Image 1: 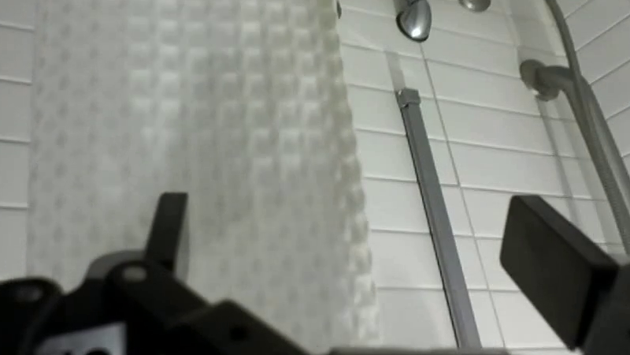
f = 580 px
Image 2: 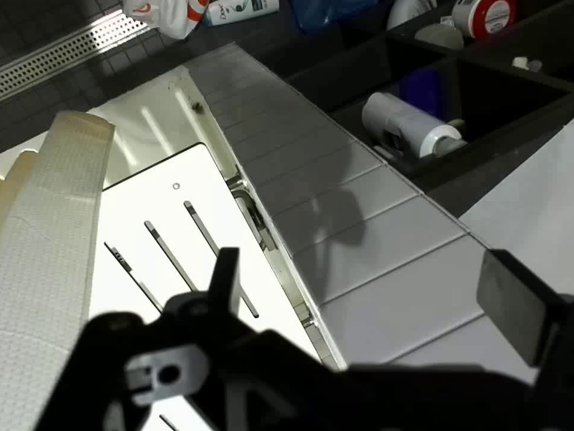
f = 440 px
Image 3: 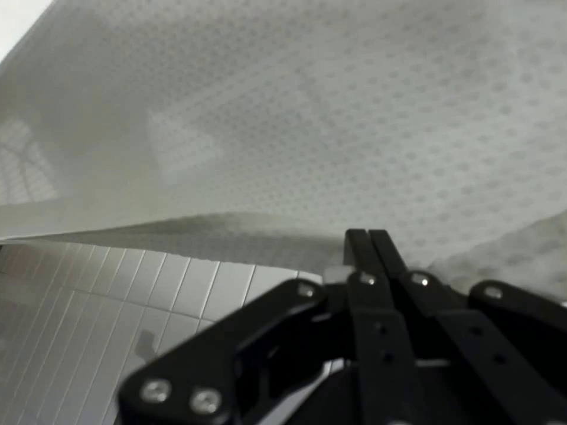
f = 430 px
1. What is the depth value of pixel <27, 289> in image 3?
111.7 centimeters.
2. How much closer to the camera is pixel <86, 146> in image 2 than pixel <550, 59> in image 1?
19.5 centimeters.
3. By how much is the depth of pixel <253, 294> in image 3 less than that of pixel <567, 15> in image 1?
64.4 centimeters.
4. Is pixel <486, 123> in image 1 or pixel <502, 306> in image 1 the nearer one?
Pixel <502, 306> in image 1.
